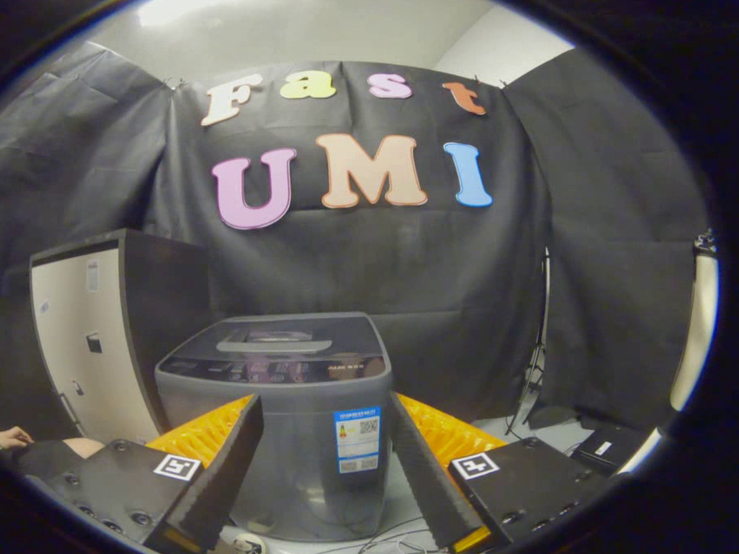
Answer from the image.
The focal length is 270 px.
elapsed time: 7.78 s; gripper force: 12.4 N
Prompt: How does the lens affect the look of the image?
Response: The wide fisheye lens bends the scene and leaves dark, rounded edges around it.

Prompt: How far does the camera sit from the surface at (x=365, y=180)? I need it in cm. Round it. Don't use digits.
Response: seventy-seven centimetres

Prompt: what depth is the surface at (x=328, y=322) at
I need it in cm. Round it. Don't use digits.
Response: fifty-nine centimetres

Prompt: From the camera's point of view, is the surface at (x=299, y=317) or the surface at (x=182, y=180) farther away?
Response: the surface at (x=182, y=180)

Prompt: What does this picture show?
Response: A fisheye view past two gripper fingers shows a grey top-loading washing machine in front of a black backdrop with colourful letters spelling "Fast UMI", with a cabinet to the left.

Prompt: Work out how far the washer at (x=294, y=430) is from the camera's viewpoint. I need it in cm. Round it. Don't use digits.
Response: twenty-seven centimetres

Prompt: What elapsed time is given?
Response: The elapsed time is 7.78 s.

